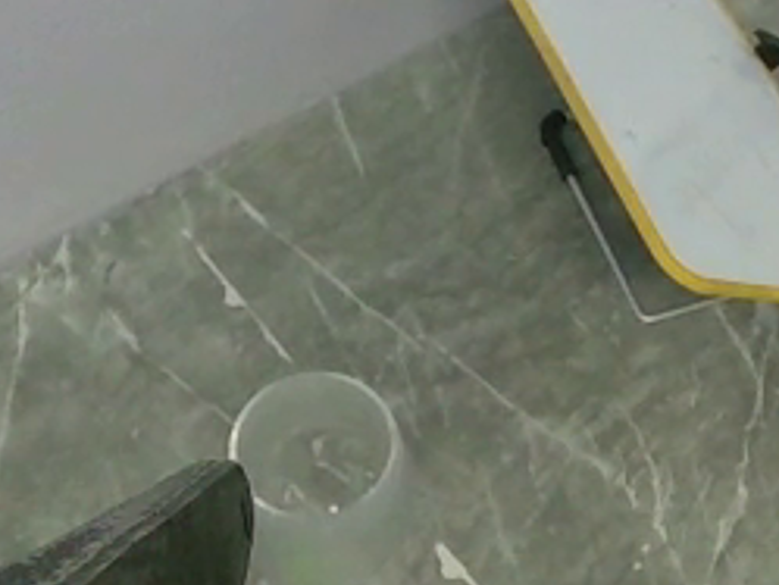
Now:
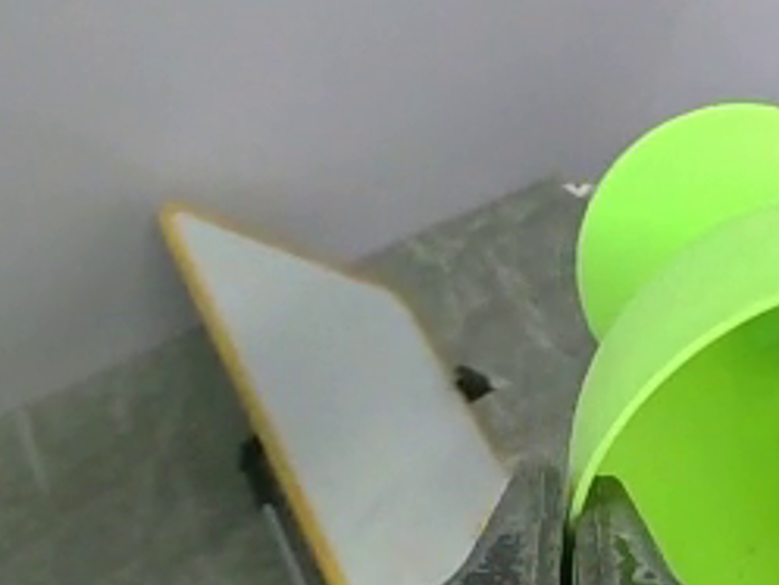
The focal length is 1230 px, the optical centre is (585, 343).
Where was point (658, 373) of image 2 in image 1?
moved
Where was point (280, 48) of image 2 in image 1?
out of view
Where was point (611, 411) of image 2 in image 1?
moved
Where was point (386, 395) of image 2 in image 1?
[683, 56]
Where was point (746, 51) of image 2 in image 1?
out of view
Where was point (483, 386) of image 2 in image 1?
out of view
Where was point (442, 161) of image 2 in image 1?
out of view
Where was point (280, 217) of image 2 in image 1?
out of view
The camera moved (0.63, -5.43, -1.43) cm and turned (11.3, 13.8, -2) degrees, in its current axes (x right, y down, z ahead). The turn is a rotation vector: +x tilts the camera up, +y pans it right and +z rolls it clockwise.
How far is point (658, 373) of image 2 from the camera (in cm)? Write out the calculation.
In image 1: it moved, so can't triangulate
Depth by eye ≈ 13.0 cm
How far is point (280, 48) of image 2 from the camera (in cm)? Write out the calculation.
In image 1: out of view, so can't triangulate
Depth by eye ≈ 67.1 cm
